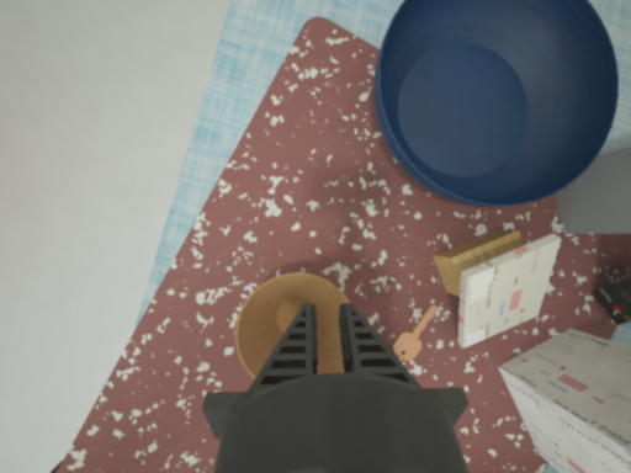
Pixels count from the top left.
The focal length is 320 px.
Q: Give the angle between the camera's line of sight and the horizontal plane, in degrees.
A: About 86 deg.
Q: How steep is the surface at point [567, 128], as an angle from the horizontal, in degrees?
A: About 56 deg.
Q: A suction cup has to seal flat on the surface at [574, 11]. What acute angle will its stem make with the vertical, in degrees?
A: About 85 deg.
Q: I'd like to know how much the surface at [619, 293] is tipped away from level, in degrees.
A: About 90 deg.
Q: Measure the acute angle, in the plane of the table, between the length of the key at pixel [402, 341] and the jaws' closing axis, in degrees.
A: About 53 deg.
